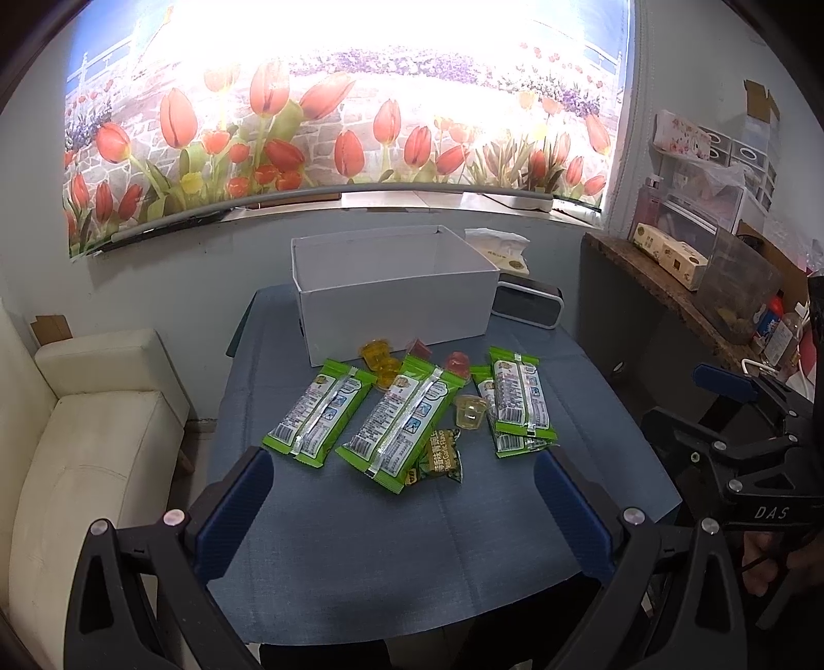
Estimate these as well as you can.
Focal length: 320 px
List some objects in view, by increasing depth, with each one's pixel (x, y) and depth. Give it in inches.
1. green snack packet: [394, 435], 12.3 in
2. green snack packet: [441, 456], 12.4 in
3. green snack packet: [312, 426], 13.3 in
4. green snack packet: [506, 445], 13.4 in
5. green snack packet: [521, 409], 14.0 in
6. clear plastic container: [470, 410], 14.1 in
7. white cardboard box: [399, 285], 15.7 in

